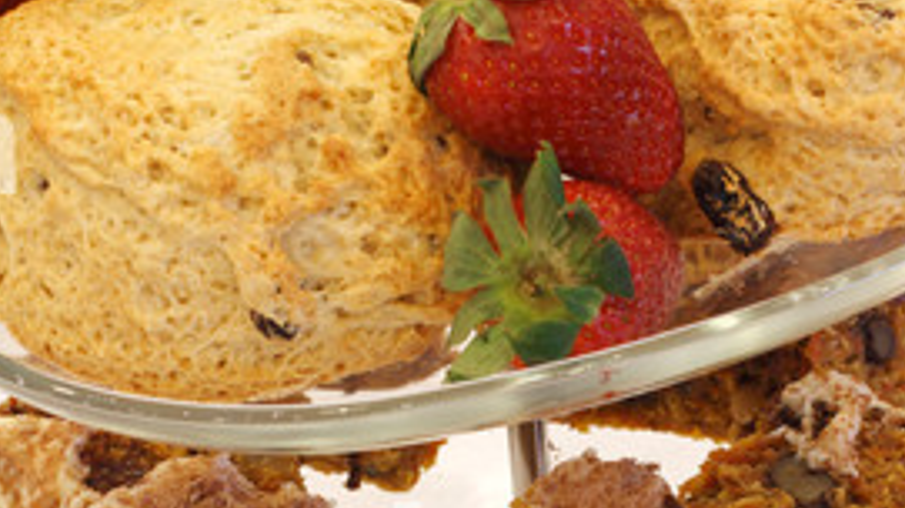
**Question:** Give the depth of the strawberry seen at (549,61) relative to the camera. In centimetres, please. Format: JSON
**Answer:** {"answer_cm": 42.2}

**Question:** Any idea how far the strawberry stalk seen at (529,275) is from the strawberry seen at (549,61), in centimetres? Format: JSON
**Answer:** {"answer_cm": 3.1}

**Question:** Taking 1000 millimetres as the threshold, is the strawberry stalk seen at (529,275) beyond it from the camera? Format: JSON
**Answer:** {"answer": false}

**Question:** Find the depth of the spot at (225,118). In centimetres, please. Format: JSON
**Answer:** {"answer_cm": 42.8}

